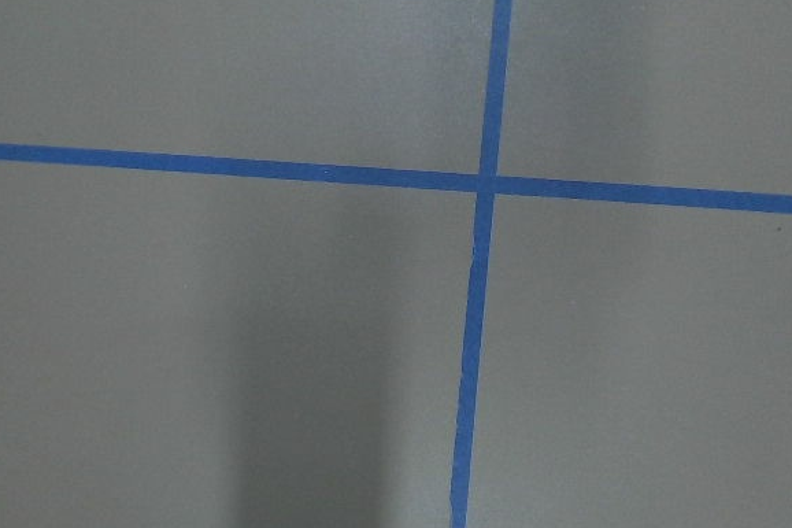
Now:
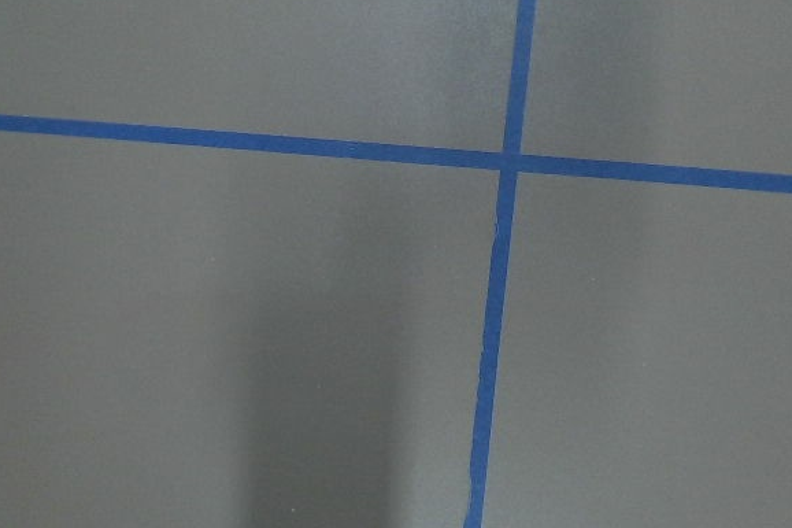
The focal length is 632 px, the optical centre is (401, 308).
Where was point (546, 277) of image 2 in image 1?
[525, 301]
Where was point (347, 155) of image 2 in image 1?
[321, 179]
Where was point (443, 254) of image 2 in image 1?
[420, 278]
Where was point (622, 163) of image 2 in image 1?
[601, 184]
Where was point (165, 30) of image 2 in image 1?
[132, 52]
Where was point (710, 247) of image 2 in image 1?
[691, 268]
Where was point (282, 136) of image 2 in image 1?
[255, 160]
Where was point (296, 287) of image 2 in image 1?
[272, 314]
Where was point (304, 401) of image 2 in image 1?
[283, 429]
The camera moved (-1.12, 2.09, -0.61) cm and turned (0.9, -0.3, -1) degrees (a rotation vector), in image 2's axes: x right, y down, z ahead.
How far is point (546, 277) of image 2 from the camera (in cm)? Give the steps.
Match in image 1: (525, 301)
Lens distortion: small
Without the rotation = (525, 301) rotated by (-0.9, 0.3, 1) degrees = (528, 313)
Shift in y = 313 - 277 = 36 px
Pixels from centre = 313 - 308 = 5 px
Depth = (focal length · move down - pixels from centre · move ahead) / shift = (632 · 2.09 - 5 · (-0.61)) / 36 = (1320.88 - (-3.05)) / 36 = 1323.93 / 36 = 36.8 cm
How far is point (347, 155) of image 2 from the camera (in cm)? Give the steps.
Match in image 1: (321, 179)
Lens distortion: small
Without the rotation = (321, 179) rotated by (-0.9, 0.3, 1) degrees = (327, 188)
Shift in y = 188 - 155 = 33 px
Pixels from centre = 188 - 308 = -120 px
Depth = (focal length · move down - pixels from centre · move ahead) / shift = (632 · 2.09 - (-120) · (-0.61)) / 33 = (1320.88 - 73.2) / 33 = 1247.68 / 33 = 37.8 cm
